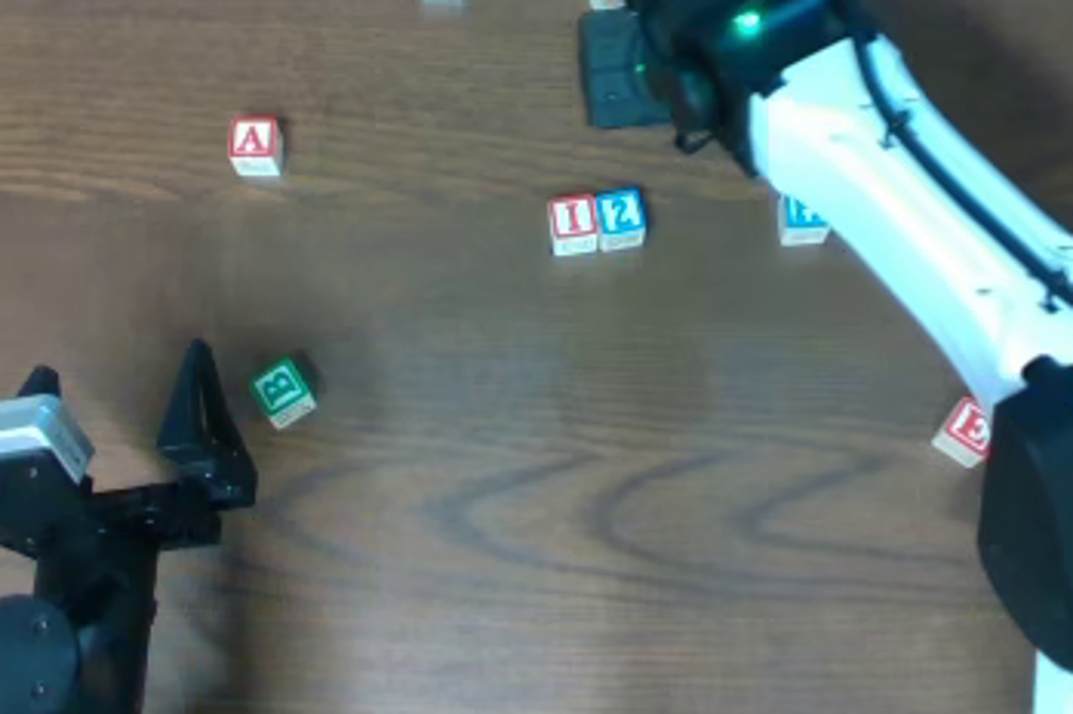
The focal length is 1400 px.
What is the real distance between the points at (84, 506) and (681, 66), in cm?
35.4
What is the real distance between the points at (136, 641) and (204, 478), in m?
0.083
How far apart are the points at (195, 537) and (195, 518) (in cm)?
1.9
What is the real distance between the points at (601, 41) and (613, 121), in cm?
4.4
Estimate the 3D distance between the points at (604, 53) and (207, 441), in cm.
29.4
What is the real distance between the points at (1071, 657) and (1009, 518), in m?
0.057
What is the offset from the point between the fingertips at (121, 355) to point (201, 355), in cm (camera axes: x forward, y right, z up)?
-2.0, 4.8, 0.1
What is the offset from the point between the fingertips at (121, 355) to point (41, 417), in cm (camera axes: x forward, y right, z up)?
0.5, -4.5, -3.3
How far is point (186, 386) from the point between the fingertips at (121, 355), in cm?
6.3
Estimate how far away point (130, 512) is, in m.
0.675
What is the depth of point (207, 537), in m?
0.714
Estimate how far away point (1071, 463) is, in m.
0.456
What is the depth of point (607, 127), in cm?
77.6
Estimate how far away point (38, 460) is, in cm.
75.3
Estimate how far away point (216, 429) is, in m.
0.732
